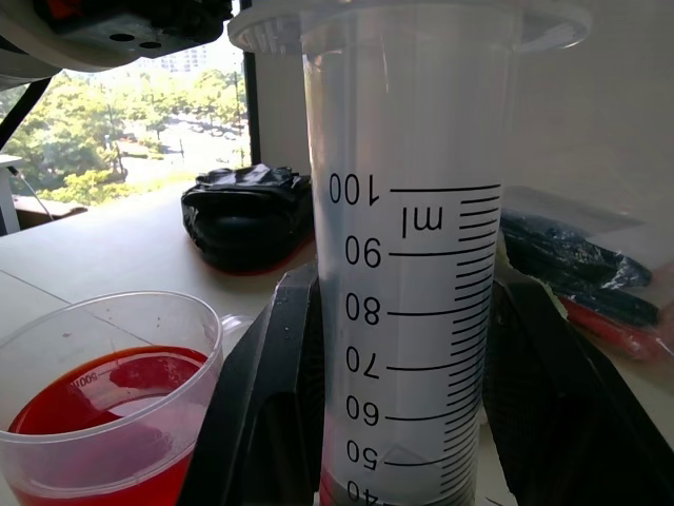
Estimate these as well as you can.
Find the depth of the upright syringe @ column 416, row 265. Give it in cm.
In camera coordinates, the upright syringe @ column 416, row 265 has a depth of 6.5 centimeters.
The surface at column 157, row 253 or the surface at column 456, row 278: which one is farther away from the camera?
Of the surface at column 157, row 253 and the surface at column 456, row 278, the more distant from the viewpoint is the surface at column 157, row 253.
Along the viewing direction, how far away is the surface at column 542, row 16, in cm?
Looking through the camera, the surface at column 542, row 16 is about 6.2 centimeters away.
Which of the surface at column 354, row 130 and the surface at column 547, row 255 is at the greater distance from the camera?
Between the surface at column 354, row 130 and the surface at column 547, row 255, the more distant from the lens is the surface at column 547, row 255.
From where this photo was taken, how far away is the surface at column 491, row 217, in cm?
Relative to the camera, the surface at column 491, row 217 sits at a depth of 6.7 centimeters.
Find the depth of the surface at column 473, row 144. Give it in cm.
The depth of the surface at column 473, row 144 is 6.2 centimeters.
